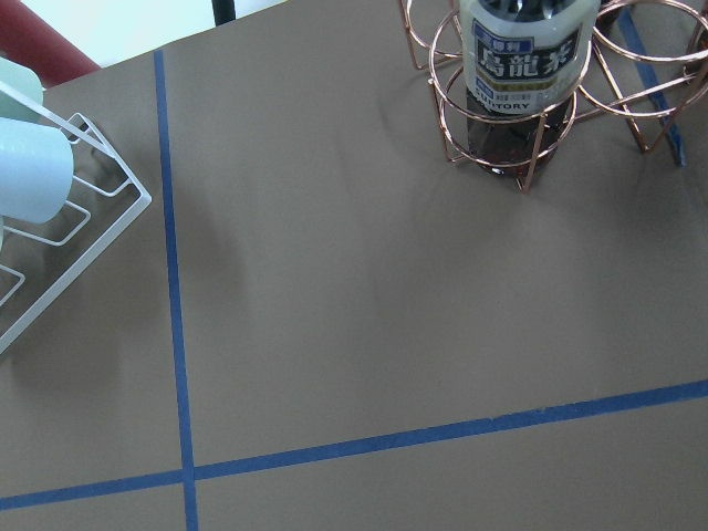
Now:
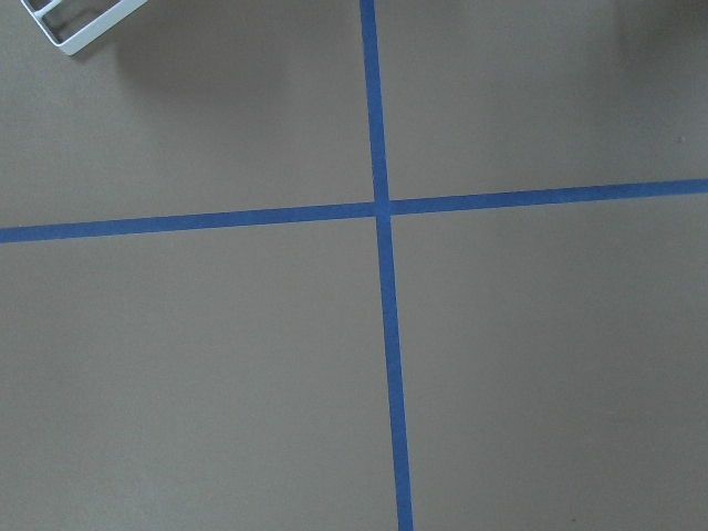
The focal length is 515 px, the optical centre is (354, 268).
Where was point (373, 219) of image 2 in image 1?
[181, 485]
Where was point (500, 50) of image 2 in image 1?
[275, 324]
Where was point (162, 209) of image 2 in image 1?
[33, 487]
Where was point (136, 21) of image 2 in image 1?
[24, 339]
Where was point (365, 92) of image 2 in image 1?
[174, 374]
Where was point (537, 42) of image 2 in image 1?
[304, 313]
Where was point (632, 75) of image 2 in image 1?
[388, 330]
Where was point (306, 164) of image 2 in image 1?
[132, 440]
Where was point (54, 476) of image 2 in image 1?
out of view
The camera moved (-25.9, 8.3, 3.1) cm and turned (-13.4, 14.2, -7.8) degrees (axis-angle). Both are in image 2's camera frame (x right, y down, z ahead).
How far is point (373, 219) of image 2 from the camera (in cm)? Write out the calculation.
Same point in image 1: (181, 485)
Lens distortion: small
Without the rotation = (181, 485) rotated by (13.4, -14.2, 7.8) degrees = (18, 336)
Shift in x = 18 - 373 = -355 px
Pixels from centre = 18 - 354 = -336 px
Depth = (focal length * move right - pixels from centre * move ahead) / shift = (515 * (-25.9) - (-336) * 3.1) / (-355) = (-13338.5 - (-1041.6)) / (-355) = -12296.9 / (-355) = 34.6 cm
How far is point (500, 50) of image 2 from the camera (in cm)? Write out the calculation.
Same point in image 1: (275, 324)
Lens distortion: small
Without the rotation = (275, 324) rotated by (13.4, -14.2, 7.8) degrees = (136, 181)
Shift in x = 136 - 500 = -364 px
Pixels from centre = 136 - 354 = -218 px
Depth = (focal length * move right - pixels from centre * move ahead) / shift = (515 * (-25.9) - (-218) * 3.1) / (-364) = (-13338.5 - (-675.8)) / (-364) = -12662.7 / (-364) = 34.8 cm
